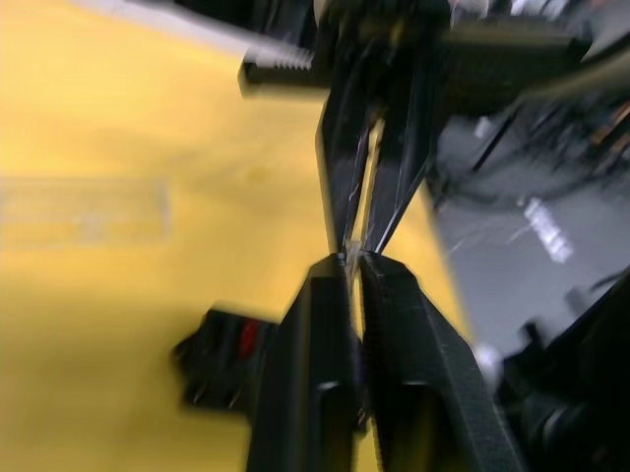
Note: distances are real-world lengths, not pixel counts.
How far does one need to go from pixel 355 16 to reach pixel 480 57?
0.041 metres

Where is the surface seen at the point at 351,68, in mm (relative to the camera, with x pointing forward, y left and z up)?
(119, -13, 50)

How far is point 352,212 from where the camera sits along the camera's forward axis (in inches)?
4.02

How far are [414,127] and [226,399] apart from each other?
0.459ft

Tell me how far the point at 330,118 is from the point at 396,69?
0.086ft

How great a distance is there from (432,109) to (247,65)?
80mm

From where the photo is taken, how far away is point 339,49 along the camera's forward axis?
124mm

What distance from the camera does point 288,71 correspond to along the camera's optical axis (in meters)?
0.148

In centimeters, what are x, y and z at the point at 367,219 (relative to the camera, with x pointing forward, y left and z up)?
(10.3, -1.5, 0.3)

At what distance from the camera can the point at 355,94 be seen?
115 mm

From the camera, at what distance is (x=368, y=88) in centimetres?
11.7

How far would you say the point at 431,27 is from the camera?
0.111 meters

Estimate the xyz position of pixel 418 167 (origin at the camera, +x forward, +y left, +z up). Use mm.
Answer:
(104, -29, 17)

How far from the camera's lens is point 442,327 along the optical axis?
0.067 metres

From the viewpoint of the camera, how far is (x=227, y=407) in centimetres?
17.2

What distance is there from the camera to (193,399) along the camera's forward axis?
17.1cm

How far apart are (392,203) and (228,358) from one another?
11.4cm

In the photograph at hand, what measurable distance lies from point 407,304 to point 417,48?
0.082 metres
